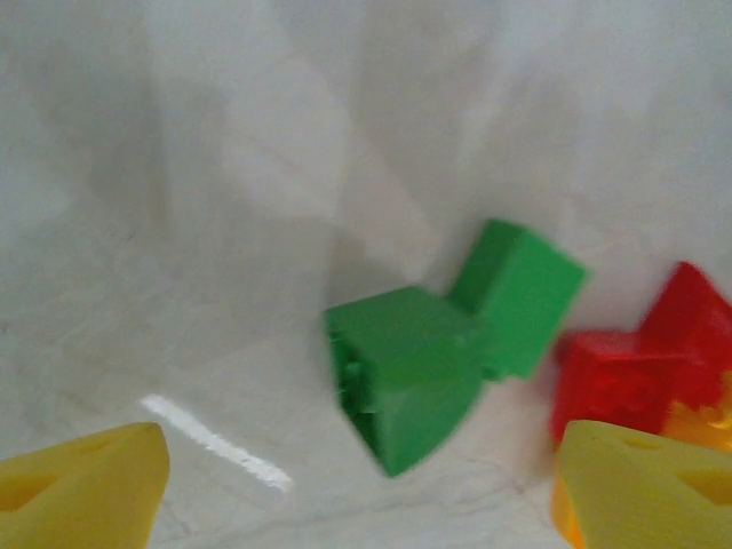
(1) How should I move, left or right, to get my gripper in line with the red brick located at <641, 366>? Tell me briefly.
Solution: Right for the red brick located at <641, 366>.
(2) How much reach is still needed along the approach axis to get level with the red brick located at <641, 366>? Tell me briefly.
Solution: Close to 4.9 centimeters.
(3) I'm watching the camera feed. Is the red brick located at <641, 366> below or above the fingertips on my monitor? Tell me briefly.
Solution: In the picture, the red brick located at <641, 366> is above the fingertips.
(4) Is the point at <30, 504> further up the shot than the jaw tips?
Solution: No.
